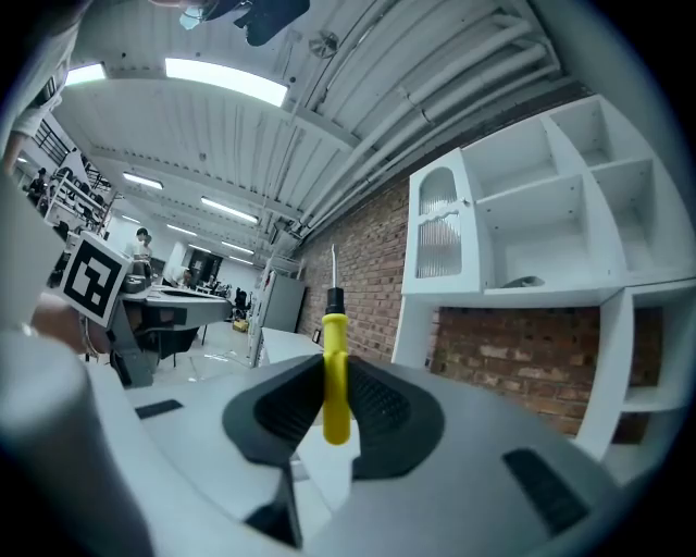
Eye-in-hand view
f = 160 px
distance from camera to the handle seen at x=334, y=375 - 0.10 metres.
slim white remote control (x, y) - No slim white remote control in view.
